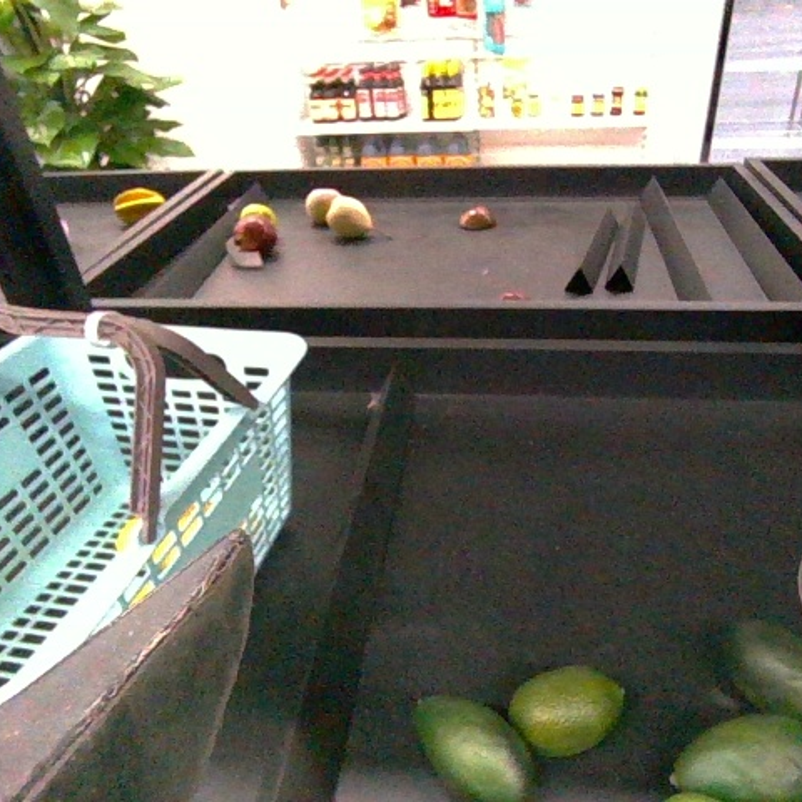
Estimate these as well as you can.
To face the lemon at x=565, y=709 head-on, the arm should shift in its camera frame down.
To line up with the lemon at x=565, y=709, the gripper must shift right.
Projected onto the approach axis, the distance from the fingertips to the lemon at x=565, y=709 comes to 0.218 m.
